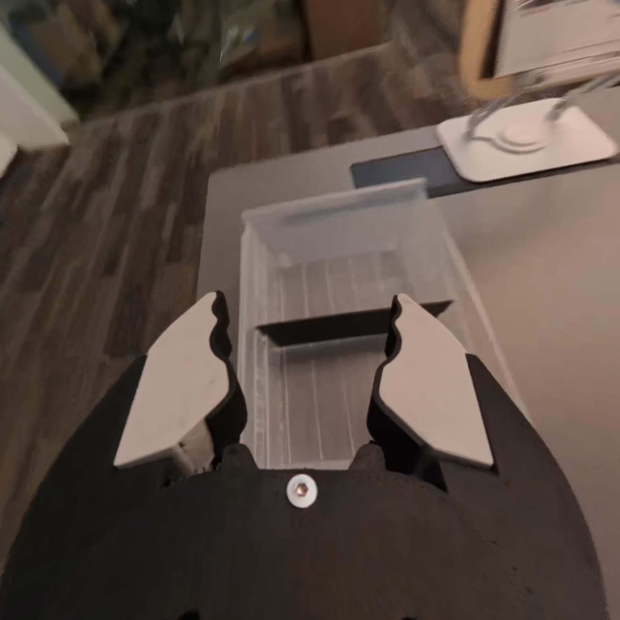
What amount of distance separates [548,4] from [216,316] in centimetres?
42.9

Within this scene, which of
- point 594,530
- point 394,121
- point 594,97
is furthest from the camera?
point 394,121

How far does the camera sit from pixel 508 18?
25.8 centimetres

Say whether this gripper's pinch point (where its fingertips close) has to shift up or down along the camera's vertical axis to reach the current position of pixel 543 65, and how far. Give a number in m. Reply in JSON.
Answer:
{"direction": "up", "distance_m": 0.251}

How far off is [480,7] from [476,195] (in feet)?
0.684

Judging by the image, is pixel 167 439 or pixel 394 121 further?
pixel 394 121

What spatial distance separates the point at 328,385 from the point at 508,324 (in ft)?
0.744

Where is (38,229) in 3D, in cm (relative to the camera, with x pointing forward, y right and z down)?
(174.7, -182.3, -54.1)

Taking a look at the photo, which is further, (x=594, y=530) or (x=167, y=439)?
(x=594, y=530)

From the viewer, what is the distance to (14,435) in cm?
112.2

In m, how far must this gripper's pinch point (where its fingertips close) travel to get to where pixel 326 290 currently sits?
0.224

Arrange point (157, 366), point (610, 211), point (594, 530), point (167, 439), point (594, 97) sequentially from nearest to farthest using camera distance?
point (167, 439), point (157, 366), point (594, 530), point (610, 211), point (594, 97)

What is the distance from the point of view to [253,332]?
0.895 ft

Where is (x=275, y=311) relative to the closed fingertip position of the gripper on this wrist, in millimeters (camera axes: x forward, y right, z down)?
(209, -46, 12)

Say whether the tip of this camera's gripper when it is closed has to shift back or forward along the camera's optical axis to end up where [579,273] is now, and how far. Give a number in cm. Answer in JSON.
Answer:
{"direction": "forward", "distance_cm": 18.0}

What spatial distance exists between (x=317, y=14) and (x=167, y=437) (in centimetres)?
284.0

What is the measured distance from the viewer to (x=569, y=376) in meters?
0.278

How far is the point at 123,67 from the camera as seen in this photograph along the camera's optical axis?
2701mm

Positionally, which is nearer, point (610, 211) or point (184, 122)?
point (610, 211)

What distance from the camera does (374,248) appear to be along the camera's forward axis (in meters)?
0.377

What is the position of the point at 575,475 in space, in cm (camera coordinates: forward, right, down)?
(24.3, 24.7, 15.4)

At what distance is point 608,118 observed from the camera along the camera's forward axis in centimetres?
42.8

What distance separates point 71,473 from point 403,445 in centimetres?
7.6

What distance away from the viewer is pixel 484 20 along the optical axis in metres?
0.260

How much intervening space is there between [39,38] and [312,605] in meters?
3.748

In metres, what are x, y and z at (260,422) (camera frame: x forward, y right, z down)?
(0.249, -0.048, 0.108)

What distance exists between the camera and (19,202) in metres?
1.932
